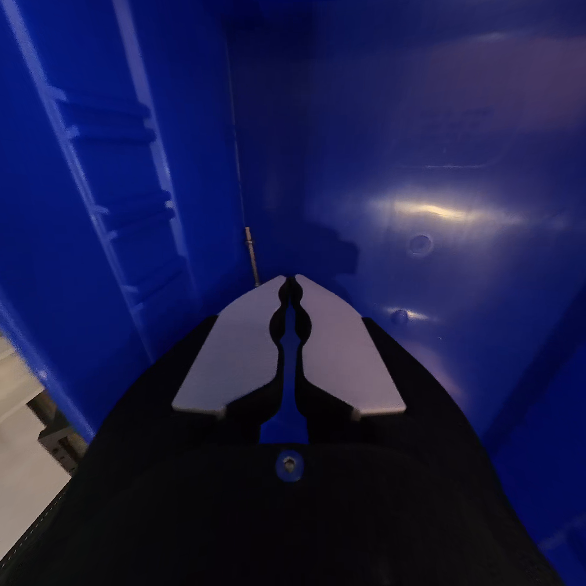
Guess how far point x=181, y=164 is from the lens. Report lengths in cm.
About 8.8 centimetres
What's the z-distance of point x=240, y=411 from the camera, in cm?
About 6.5 centimetres
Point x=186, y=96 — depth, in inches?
About 3.4 inches
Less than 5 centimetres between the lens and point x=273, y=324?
No
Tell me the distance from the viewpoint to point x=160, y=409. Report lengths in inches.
About 2.5 inches
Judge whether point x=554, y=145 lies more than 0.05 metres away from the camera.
Yes
